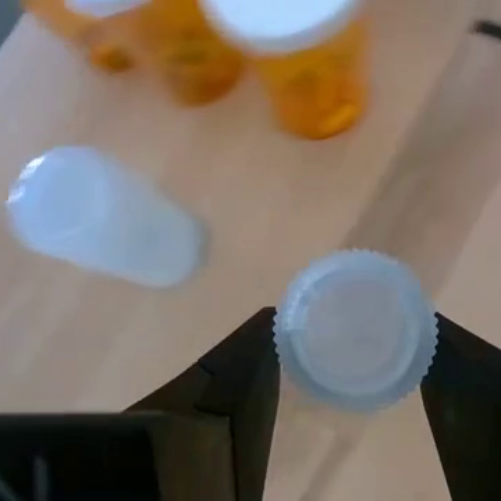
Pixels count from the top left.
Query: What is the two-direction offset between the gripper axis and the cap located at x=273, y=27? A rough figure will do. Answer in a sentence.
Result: Shift it 1 inch to the left and 3 inches up.
